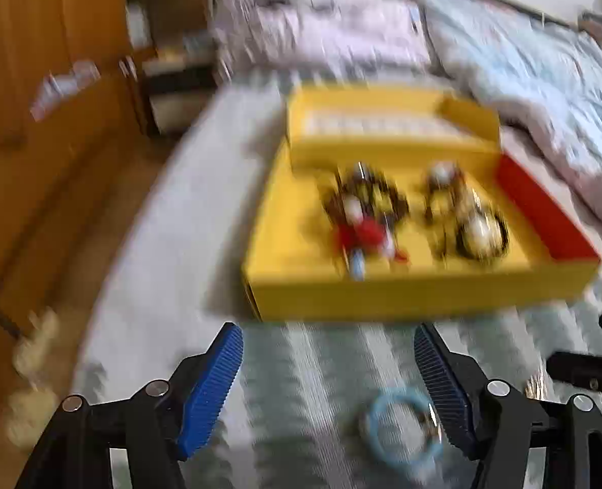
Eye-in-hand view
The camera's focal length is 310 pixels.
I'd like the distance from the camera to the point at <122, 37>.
107.3 cm
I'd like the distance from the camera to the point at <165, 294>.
28.8 cm
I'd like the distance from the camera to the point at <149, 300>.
28.7 cm
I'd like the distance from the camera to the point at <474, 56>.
76.0 cm
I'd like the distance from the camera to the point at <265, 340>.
25.1 cm
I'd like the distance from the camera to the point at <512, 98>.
53.5 cm
